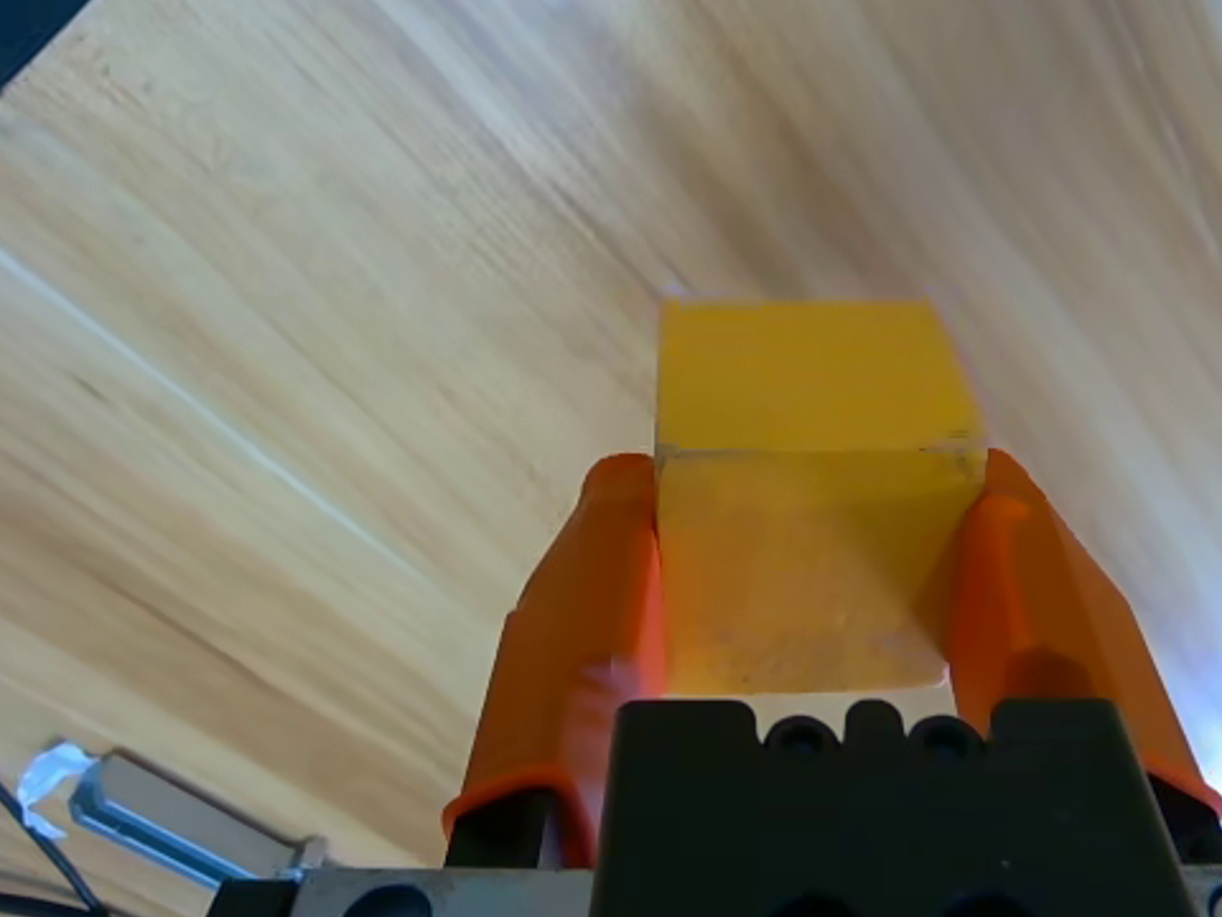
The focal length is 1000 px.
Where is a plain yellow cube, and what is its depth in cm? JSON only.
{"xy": [813, 447], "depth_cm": 12.3}
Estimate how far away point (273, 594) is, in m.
0.251
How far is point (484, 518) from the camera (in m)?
0.240
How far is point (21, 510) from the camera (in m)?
0.232
